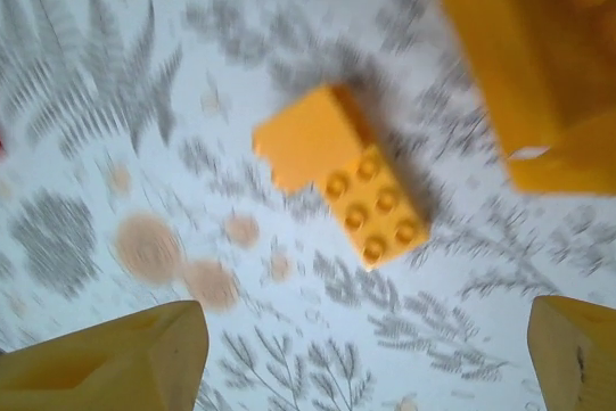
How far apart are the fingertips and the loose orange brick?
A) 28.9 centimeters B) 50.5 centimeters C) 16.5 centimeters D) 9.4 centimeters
D) 9.4 centimeters
